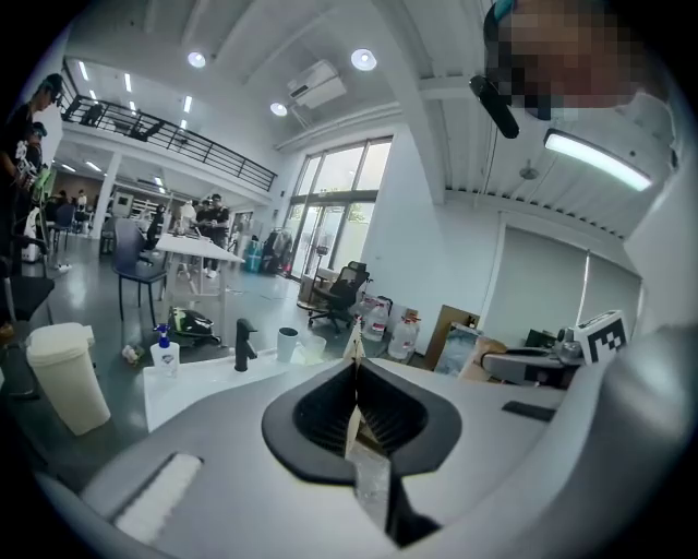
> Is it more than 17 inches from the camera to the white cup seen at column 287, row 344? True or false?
true
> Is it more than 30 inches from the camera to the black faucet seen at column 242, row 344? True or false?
false
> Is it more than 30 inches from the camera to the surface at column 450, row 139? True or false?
true
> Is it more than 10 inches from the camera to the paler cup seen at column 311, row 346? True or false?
true
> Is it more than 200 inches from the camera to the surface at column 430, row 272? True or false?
false
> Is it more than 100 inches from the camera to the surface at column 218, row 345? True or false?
false
